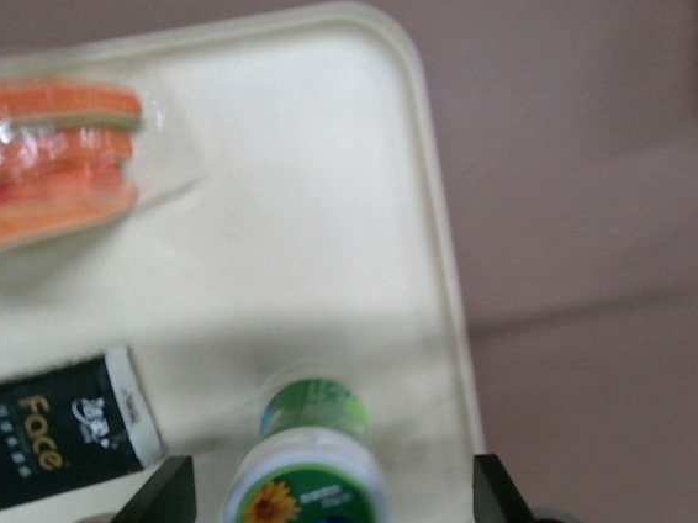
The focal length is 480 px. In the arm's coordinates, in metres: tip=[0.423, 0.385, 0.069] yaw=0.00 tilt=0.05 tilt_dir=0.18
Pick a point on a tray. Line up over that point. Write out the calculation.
Tray: at (324, 236)
Where the gripper would land: (338, 459)
Gap right in the image ≈ -0.005 m
Gap up in the image ≈ 0.073 m
Image right, in the arm's axes = (cos(yaw), sin(yaw)) = (cos(0.00), sin(0.00)) = (1.000, 0.000)
Image up, in the arm's axes = (-sin(yaw), cos(yaw)) = (0.000, 1.000)
Move = gap right × image right + gap up × image up = -0.005 × (1.000, 0.000) + 0.073 × (0.000, 1.000) = (-0.005, 0.073) m
New position = tip + move = (0.423, 0.385) + (-0.005, 0.073) = (0.418, 0.458) m
Distance to move = √((-0.005)² + 0.073²) = 0.073 m
Lined up already (within 0.02 m)? 0.073 ≥ 0.02, so no
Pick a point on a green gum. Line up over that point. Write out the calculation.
Green gum: at (305, 508)
Where the gripper would land: (338, 459)
Gap right in the image ≈ -0.011 m
Gap up in the image ≈ -0.016 m
Image right, in the arm's axes = (cos(yaw), sin(yaw)) = (cos(0.00), sin(0.00)) = (1.000, 0.000)
Image up, in the arm's axes = (-sin(yaw), cos(yaw)) = (0.000, 1.000)
Move = gap right × image right + gap up × image up = -0.011 × (1.000, 0.000) + (-0.016) × (0.000, 1.000) = (-0.011, -0.016) m
New position = tip + move = (0.423, 0.385) + (-0.011, -0.016) = (0.412, 0.369) m
Distance to move = √((-0.011)² + (-0.016)²) = 0.019 m
Lined up already (within 0.02 m)? 0.019 < 0.02, so yes
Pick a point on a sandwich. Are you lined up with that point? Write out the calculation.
Sandwich: at (53, 153)
Where the gripper would land: (338, 459)
Gap right in the image ≈ -0.099 m
Gap up in the image ≈ 0.104 m
Image right, in the arm's axes = (cos(yaw), sin(yaw)) = (cos(0.00), sin(0.00)) = (1.000, 0.000)
Image up, in the arm's axes = (-sin(yaw), cos(yaw)) = (0.000, 1.000)
Move = gap right × image right + gap up × image up = -0.099 × (1.000, 0.000) + 0.104 × (0.000, 1.000) = (-0.099, 0.104) m
New position = tip + move = (0.423, 0.385) + (-0.099, 0.104) = (0.324, 0.489) m
Distance to move = √((-0.099)² + 0.104²) = 0.144 m
Lined up (within 0.02 m)? 0.144 ≥ 0.02, so no
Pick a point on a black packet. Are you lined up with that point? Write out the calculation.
Black packet: at (53, 427)
Where the gripper would land: (338, 459)
Gap right in the image ≈ -0.120 m
Gap up in the image ≈ -0.004 m
Image right, in the arm's axes = (cos(yaw), sin(yaw)) = (cos(0.00), sin(0.00)) = (1.000, 0.000)
Image up, in the arm's axes = (-sin(yaw), cos(yaw)) = (0.000, 1.000)
Move = gap right × image right + gap up × image up = -0.120 × (1.000, 0.000) + (-0.004) × (0.000, 1.000) = (-0.120, -0.004) m
New position = tip + move = (0.423, 0.385) + (-0.120, -0.004) = (0.303, 0.381) m
Distance to move = √((-0.120)² + (-0.004)²) = 0.120 m
Lined up (within 0.02 m)? 0.120 ≥ 0.02, so no
